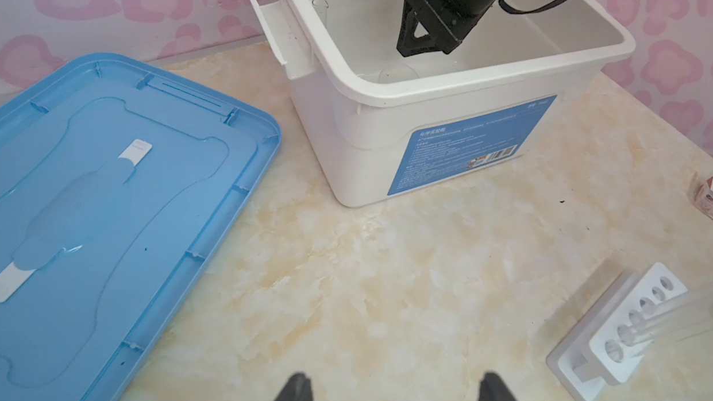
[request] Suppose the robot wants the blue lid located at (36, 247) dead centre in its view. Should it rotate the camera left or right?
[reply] left
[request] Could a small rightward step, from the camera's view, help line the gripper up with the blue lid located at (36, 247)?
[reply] no
